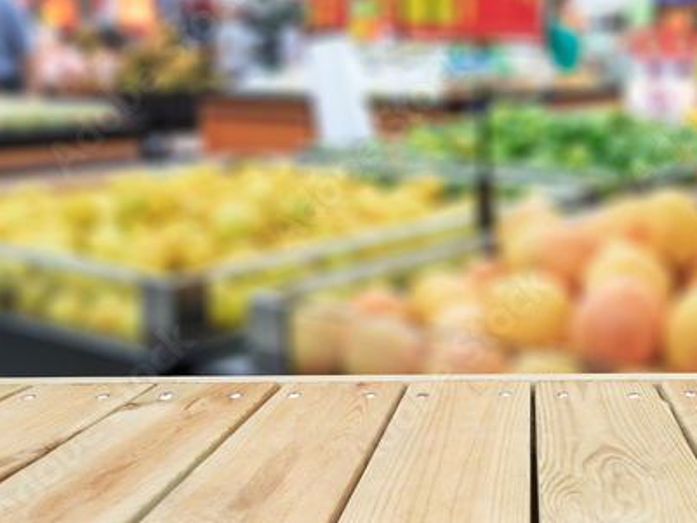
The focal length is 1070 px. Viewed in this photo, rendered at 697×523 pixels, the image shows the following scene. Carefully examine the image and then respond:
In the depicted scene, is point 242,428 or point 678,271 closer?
point 242,428

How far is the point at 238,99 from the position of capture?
324 inches

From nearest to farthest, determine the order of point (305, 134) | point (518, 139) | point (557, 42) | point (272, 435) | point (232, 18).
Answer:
1. point (272, 435)
2. point (557, 42)
3. point (518, 139)
4. point (305, 134)
5. point (232, 18)

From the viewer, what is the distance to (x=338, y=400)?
1266mm

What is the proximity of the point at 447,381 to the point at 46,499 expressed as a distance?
474 mm

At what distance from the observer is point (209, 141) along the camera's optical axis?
8609 millimetres

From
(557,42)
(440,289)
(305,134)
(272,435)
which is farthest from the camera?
(305,134)

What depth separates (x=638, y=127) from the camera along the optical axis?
3884mm

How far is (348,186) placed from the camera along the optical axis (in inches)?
130

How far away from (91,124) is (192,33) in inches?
181

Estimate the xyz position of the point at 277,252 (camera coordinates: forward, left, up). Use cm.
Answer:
(260, 16, 2)

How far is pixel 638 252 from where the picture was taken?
180cm

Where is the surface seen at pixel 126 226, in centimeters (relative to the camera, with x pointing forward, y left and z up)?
(301, 58, 10)

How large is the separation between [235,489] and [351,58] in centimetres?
336

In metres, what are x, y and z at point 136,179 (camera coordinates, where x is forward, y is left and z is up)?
(3.51, 0.65, 0.26)

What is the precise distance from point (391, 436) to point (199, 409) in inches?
9.5

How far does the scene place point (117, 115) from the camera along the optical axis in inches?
236

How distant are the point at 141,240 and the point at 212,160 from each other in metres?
1.44

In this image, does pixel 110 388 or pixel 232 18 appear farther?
pixel 232 18

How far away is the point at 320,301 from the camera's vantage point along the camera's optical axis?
1.94 metres

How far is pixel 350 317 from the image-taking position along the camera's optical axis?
1799 mm

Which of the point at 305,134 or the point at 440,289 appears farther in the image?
the point at 305,134

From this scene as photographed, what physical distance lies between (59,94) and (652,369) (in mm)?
7416
